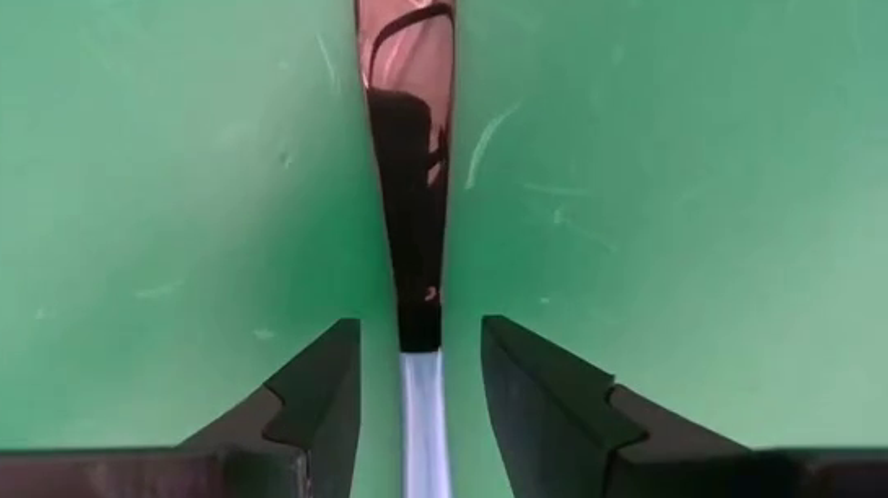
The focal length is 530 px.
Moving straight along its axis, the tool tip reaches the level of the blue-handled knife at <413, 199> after 0.5 inches.
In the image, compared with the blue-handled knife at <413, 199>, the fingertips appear lower.
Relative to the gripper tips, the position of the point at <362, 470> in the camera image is lower.
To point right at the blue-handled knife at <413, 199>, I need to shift 0.1 inches to the left and 1.1 inches up.
